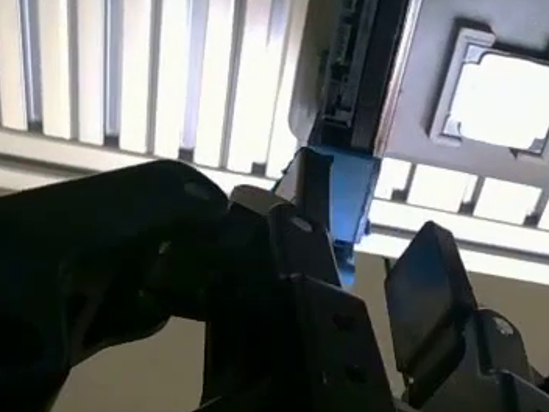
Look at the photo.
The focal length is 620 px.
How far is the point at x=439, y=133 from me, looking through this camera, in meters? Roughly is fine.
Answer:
About 0.32 meters.
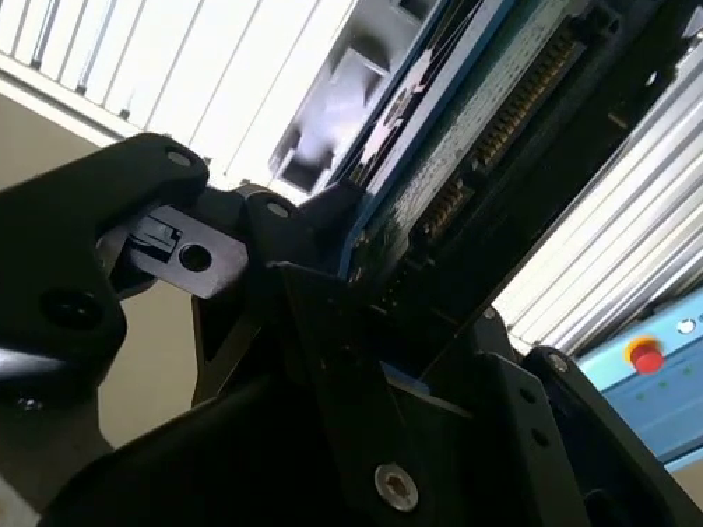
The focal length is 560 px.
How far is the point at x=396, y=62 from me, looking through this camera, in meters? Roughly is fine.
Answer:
About 0.44 meters.
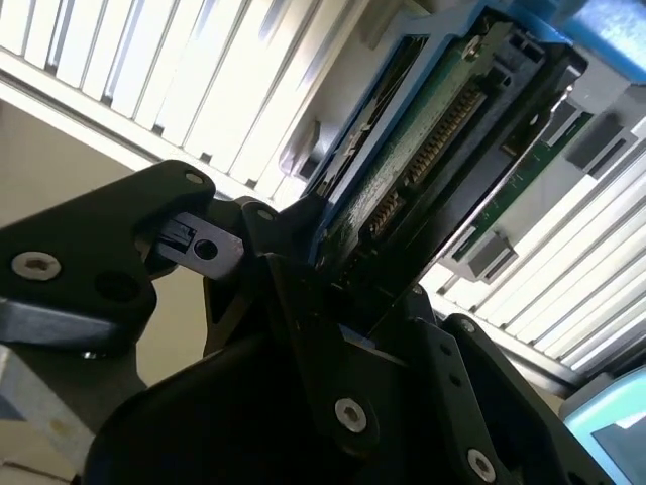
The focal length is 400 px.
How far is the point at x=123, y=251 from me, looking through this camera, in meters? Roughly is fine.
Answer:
About 0.08 meters.
